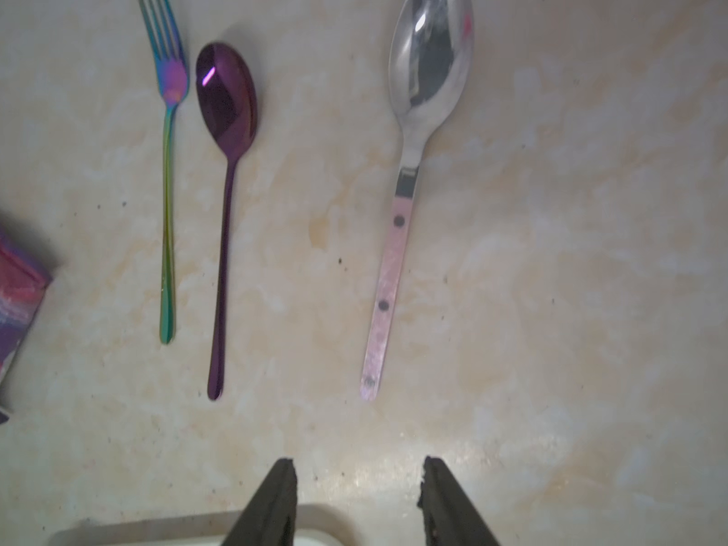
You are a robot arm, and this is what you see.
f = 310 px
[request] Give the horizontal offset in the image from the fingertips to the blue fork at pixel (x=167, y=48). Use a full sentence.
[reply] With respect to the gripper tips, the lateral displacement of the blue fork at pixel (x=167, y=48) is 13.4cm left.
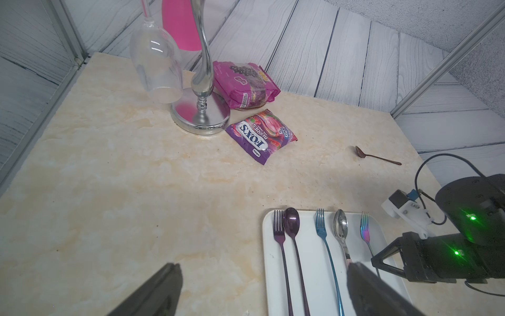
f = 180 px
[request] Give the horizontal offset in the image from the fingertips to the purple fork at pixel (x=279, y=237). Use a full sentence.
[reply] With respect to the gripper tips, the lateral displacement of the purple fork at pixel (x=279, y=237) is 4.5cm right.
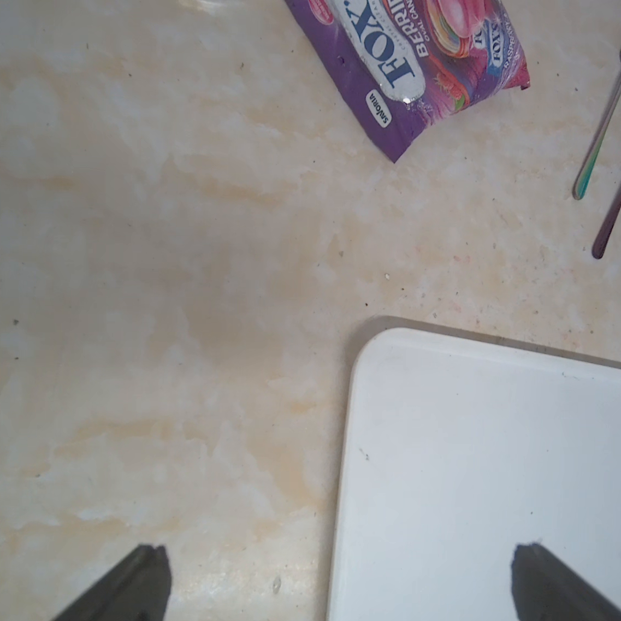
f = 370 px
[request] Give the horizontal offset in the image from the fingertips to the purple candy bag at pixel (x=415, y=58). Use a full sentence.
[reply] With respect to the gripper tips, the lateral displacement of the purple candy bag at pixel (x=415, y=58) is 6.0cm right.
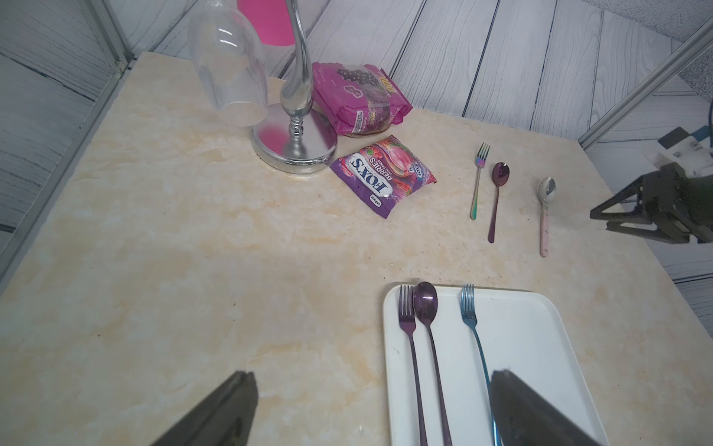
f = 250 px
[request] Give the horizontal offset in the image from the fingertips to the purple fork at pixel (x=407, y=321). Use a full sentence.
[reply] With respect to the gripper tips, the lateral displacement of the purple fork at pixel (x=407, y=321) is 6.0cm right.
